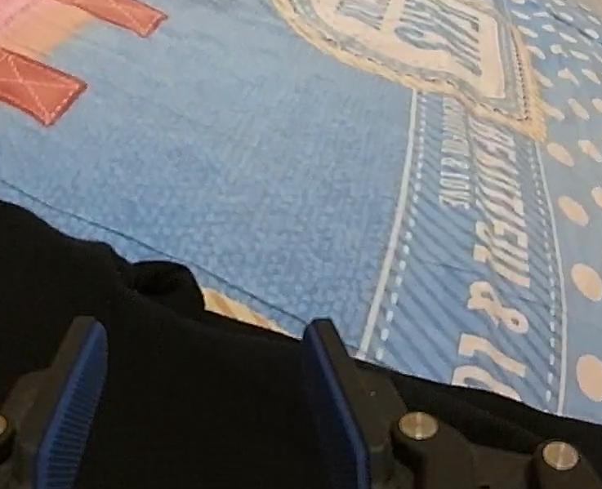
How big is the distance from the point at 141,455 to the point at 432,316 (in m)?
0.16

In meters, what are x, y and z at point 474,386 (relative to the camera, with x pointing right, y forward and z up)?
(0.093, 0.244, -0.074)

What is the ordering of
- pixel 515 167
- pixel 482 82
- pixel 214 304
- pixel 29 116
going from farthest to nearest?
pixel 482 82 > pixel 515 167 > pixel 29 116 > pixel 214 304

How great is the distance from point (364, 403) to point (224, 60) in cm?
32.4

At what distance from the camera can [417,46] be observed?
0.47 m

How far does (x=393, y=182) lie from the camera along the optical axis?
0.32 meters

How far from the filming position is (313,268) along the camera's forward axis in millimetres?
262

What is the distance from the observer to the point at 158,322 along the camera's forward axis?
0.670ft

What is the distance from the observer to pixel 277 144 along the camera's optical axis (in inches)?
12.31

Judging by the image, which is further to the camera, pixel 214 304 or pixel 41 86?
pixel 41 86

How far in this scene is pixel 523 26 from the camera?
2.026ft

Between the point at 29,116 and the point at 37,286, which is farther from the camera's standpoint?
the point at 29,116

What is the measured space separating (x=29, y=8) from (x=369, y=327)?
0.34 metres

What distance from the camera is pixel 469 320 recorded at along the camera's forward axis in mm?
266

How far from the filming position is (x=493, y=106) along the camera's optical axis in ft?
1.41

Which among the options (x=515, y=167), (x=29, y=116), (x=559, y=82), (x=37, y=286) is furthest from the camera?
(x=559, y=82)

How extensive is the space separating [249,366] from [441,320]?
4.37 inches

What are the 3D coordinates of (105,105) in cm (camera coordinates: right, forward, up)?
(-12.3, 29.2, 8.8)

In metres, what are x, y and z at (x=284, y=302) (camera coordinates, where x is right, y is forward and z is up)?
(-0.008, 0.246, -0.028)

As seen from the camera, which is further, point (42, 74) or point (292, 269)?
point (42, 74)

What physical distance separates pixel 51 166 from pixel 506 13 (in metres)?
0.65

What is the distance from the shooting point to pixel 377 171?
32.4cm

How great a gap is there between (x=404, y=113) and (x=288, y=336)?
0.731 ft
